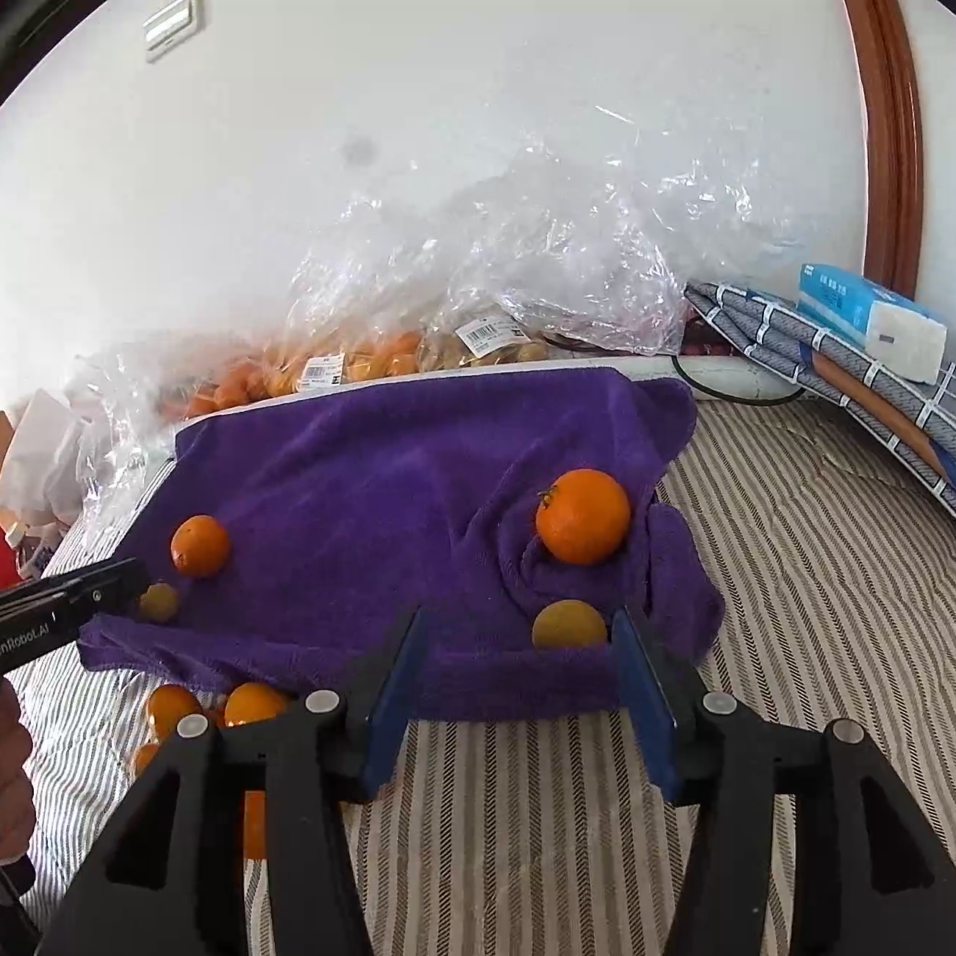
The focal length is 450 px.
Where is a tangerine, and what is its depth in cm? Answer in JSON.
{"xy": [582, 515], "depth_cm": 18.9}
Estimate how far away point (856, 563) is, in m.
0.188
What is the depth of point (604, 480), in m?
0.196
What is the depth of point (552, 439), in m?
0.273
